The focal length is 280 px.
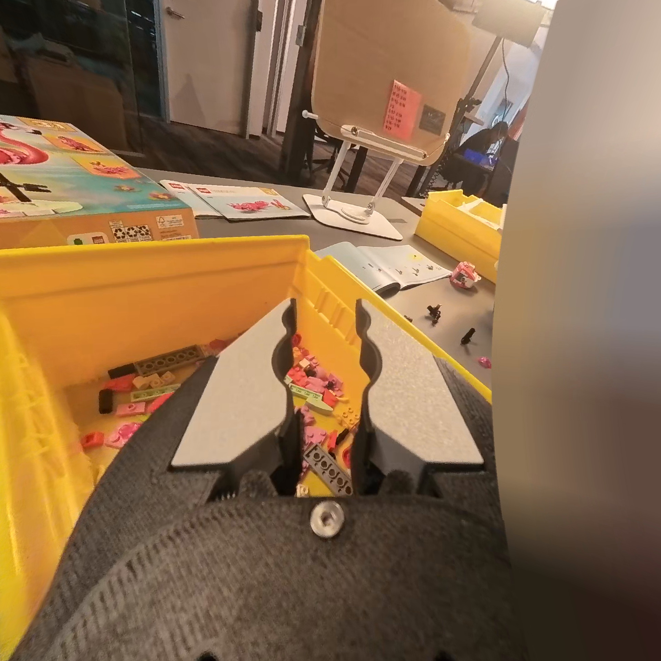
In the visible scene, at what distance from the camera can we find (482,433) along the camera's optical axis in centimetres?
7.0

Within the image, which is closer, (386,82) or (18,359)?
(18,359)

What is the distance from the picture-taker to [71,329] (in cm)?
17.6

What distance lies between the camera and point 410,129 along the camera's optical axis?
567 mm

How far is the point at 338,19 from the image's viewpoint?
42.3cm

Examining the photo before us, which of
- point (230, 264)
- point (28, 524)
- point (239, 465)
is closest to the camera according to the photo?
point (239, 465)

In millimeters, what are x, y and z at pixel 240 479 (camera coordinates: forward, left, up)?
(63, 20, -34)

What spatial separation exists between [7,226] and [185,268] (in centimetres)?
13.6

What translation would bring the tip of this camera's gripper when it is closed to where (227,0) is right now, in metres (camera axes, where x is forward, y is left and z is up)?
(2.700, 1.064, 3.376)

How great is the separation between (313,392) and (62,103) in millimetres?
2852

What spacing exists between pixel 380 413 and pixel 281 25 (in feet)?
15.420

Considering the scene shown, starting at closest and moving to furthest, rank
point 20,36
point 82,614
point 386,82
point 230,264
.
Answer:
point 82,614 → point 230,264 → point 386,82 → point 20,36

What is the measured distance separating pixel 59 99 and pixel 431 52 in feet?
8.455

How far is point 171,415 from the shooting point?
7.4 cm

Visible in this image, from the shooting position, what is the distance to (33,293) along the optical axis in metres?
0.154

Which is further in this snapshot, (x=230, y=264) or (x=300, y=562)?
(x=230, y=264)

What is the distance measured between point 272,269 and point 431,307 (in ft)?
0.913

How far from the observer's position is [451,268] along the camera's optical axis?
2.062 ft

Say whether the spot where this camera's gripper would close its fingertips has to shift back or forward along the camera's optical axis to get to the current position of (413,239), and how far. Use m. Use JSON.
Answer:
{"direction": "forward", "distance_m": 0.538}

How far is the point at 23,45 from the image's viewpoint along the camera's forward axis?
2.104 meters

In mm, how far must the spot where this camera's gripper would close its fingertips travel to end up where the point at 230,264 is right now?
114

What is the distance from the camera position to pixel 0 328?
13.9 centimetres

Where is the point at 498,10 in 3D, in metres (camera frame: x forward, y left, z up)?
(0.757, -0.458, 0.873)

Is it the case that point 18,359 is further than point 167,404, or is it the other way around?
point 18,359

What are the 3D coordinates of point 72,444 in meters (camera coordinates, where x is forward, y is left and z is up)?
(0.157, 0.146, -0.065)

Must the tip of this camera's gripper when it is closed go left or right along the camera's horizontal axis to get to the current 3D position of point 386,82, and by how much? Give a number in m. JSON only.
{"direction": "right", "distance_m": 0.100}

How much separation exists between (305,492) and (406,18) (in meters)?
0.713
